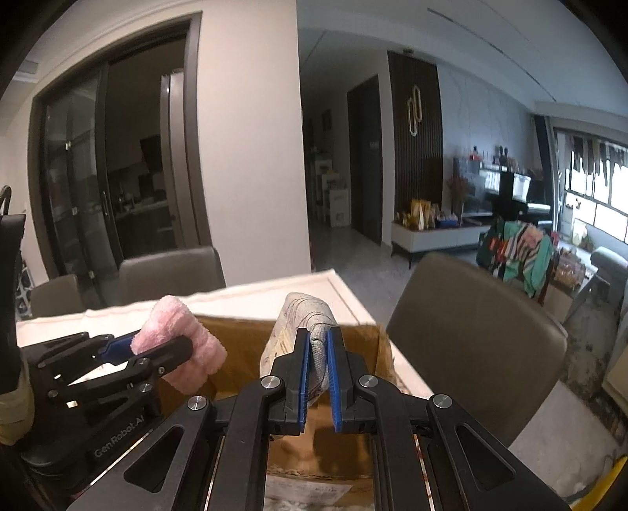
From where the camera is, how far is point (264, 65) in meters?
0.967

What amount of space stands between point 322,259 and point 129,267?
2.132 metres

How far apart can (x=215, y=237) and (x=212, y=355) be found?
4.268 ft

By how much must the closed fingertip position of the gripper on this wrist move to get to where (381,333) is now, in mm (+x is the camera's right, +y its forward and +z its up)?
(57, 81, -20)

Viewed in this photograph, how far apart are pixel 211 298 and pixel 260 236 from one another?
0.872 m

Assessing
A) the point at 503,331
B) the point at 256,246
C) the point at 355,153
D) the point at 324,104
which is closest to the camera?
the point at 503,331

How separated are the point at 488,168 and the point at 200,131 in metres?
3.214

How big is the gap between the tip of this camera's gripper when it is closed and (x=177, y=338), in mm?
96

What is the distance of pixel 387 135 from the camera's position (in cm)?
219.3

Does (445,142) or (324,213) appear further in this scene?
(324,213)

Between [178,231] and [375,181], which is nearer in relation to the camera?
[178,231]

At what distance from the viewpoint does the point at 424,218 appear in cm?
214.4

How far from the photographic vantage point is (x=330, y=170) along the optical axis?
12.205 feet

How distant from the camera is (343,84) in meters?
2.713

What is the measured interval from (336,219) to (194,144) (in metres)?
2.683

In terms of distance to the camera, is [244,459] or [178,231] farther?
[178,231]

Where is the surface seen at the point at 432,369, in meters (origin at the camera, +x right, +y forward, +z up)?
(0.208, 0.378, -0.178)

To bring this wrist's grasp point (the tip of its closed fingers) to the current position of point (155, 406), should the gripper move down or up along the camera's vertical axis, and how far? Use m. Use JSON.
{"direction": "down", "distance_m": 0.025}

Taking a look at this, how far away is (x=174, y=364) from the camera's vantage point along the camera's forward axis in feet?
0.411

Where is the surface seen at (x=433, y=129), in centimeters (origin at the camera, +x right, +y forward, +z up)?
(125.6, 208.9, 152.9)

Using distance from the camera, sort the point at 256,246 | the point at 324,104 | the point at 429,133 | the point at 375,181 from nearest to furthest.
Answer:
the point at 256,246
the point at 429,133
the point at 375,181
the point at 324,104

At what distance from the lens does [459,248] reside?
2.321 meters

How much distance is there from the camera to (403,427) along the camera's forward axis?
56mm

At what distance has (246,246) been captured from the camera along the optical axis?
1.396 meters

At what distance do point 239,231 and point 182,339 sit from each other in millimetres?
1290

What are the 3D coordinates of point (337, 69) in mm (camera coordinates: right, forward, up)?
(268, 2378, 2655)

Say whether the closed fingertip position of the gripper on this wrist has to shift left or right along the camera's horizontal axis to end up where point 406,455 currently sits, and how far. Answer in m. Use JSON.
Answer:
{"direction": "right", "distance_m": 0.022}
